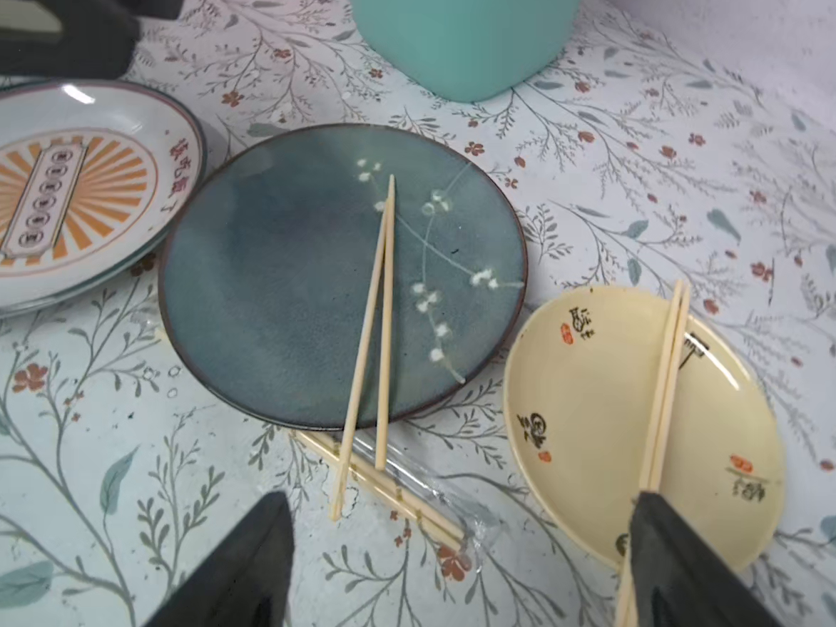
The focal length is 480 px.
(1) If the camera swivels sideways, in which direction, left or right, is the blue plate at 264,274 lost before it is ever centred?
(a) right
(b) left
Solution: (a)
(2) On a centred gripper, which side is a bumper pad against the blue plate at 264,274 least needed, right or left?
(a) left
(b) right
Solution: (b)
